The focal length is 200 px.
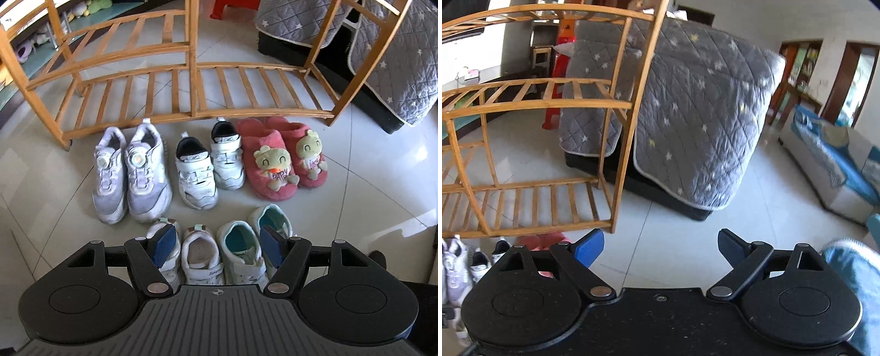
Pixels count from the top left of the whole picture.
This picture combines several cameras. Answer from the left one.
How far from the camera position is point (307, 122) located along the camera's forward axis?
0.54 metres

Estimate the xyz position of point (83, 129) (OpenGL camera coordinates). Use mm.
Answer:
(-323, 121, -403)

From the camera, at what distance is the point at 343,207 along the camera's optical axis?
0.45 m

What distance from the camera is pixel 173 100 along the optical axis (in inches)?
18.49

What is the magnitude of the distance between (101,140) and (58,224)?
22.0 centimetres

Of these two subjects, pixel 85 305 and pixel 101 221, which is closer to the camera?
pixel 85 305

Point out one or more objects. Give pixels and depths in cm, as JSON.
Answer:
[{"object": "bamboo shoe rack", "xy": [191, 91], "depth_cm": 36.6}, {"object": "pale tiled floor", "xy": [342, 192], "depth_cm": 46.2}]

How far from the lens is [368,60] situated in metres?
0.31

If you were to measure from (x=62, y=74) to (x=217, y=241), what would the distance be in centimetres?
41.4

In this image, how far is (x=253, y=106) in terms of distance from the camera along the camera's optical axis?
0.48m

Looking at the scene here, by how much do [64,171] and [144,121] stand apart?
0.827 ft

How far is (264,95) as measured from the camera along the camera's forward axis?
0.55 m

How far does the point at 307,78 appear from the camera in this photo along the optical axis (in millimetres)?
627

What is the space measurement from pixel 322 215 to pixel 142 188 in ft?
1.29

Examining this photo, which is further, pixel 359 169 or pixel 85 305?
pixel 359 169

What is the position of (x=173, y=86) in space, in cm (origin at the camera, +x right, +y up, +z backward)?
(-11.9, 24.8, -49.4)

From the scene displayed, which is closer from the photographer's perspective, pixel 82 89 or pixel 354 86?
pixel 354 86

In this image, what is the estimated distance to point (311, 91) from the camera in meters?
0.53
